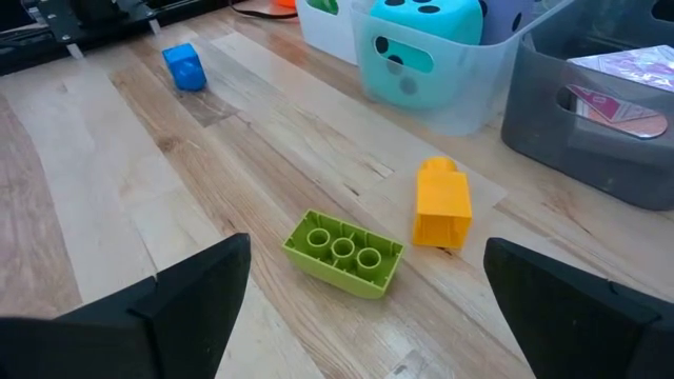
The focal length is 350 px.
### Suppose something hits the blue brick near (183, 66) on the side next to the lime brick near (342, 253). Does the blue brick near (183, 66) move left or right in the image?
A. left
B. right
A

### In an unmirrored copy of the camera image, which side of the blue brick near (183, 66) would the lime brick near (342, 253) appear on: left or right?
A. left
B. right
B

### Rotate this image 180 degrees: would the blue brick near (183, 66) then appear higher than the yellow brick near (440, 203)?
A. yes
B. no
B

### Which of the blue brick near (183, 66) or the lime brick near (342, 253) survives longer if the picture is cropped upward from its bottom?
A. the lime brick
B. the blue brick
B

### Turning the photo upside down by spinning it 180 degrees, on which side would the yellow brick near (440, 203) appear, right or left?
A. left
B. right
A

### If a hand at the photo's centre retreats from the yellow brick near (440, 203), does it go right or left?
A. left
B. right
A

